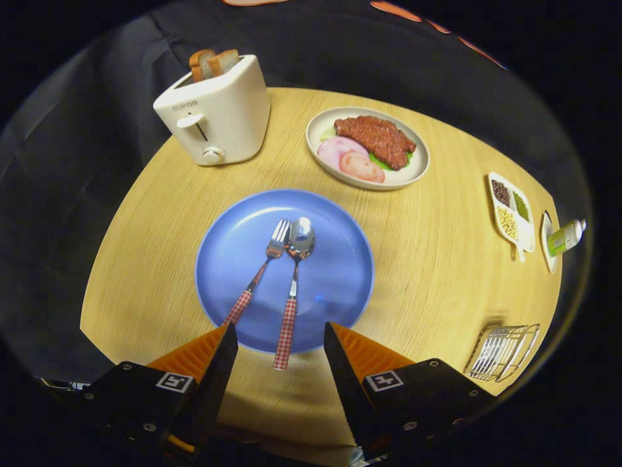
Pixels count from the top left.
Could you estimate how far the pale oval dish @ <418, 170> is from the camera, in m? 0.296
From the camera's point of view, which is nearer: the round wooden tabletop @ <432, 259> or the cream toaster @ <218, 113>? cream toaster
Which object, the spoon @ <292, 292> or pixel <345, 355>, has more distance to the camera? spoon @ <292, 292>
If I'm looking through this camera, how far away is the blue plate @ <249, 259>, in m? 0.253
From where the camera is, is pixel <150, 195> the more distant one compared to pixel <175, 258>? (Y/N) Y
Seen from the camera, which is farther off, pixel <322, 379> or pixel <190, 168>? pixel <190, 168>
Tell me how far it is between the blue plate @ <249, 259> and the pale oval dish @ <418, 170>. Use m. 0.297
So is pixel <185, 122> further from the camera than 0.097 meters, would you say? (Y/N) Y
